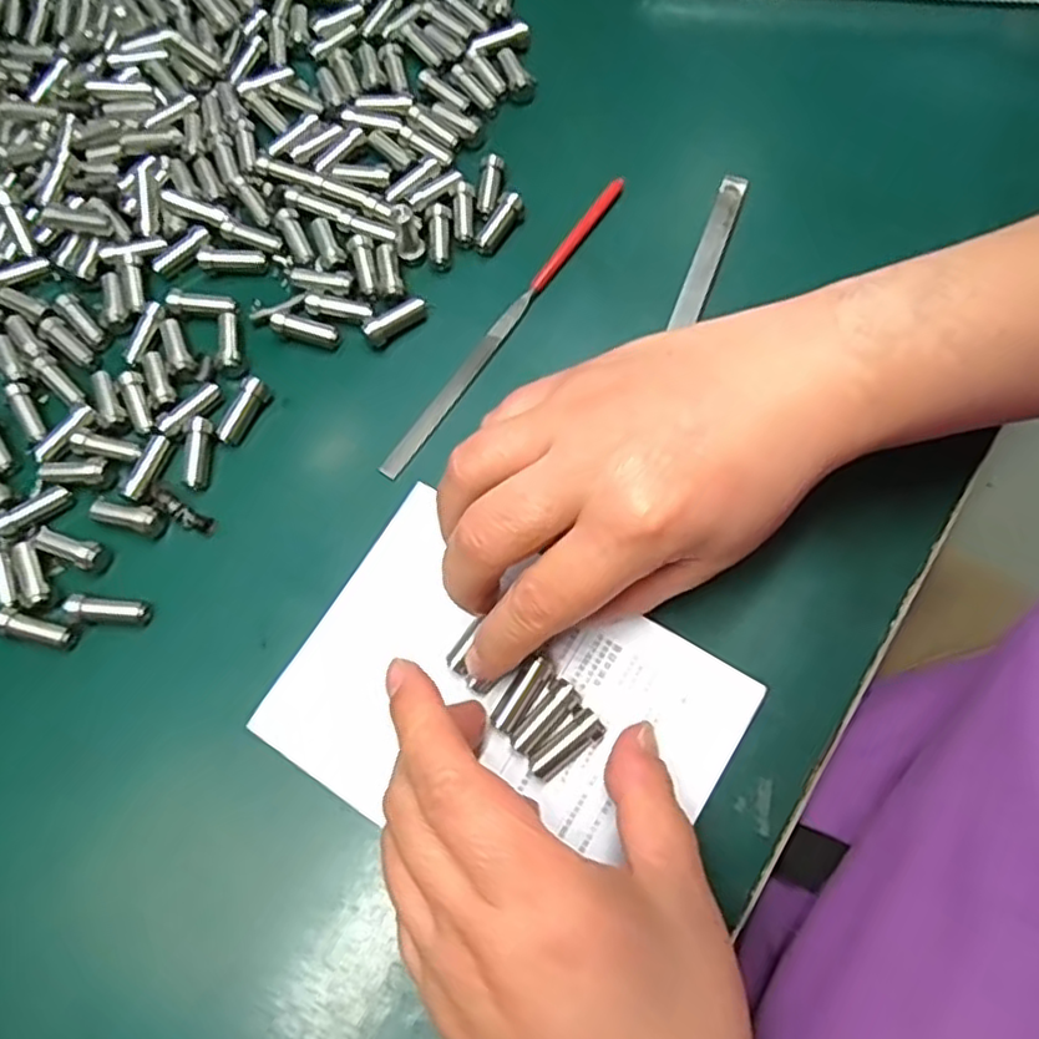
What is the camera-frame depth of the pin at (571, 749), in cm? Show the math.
Edge pixels: (534, 777), (598, 717)
Real size across the line of sight ~ 2.8 cm
Size in pixels = sqrt((598 - 534)**2 + (777 - 717)**2) = 88 px
Focal length ~ 770 px
Distance = focal length * real size / size in pixels = 770 * 2.8 / 88 = 24.5 cm
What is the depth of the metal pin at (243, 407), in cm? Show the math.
Edge pixels: (261, 380), (225, 444)
Real size across the line of sight ~ 2.9 cm
Size in pixels = sqrt((261 - 225)**2 + (444 - 380)**2) = 73 px
Distance = focal length * real size / size in pixels = 770 * 2.9 / 73 = 30.6 cm
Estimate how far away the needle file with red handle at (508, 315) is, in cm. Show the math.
Edge pixels: (622, 177), (385, 476)
Real size across the line of sight ~ 15.3 cm
Size in pixels = sqrt((622 - 385)**2 + (476 - 177)**2) = 382 px
Distance = focal length * real size / size in pixels = 770 * 15.3 / 382 = 30.8 cm
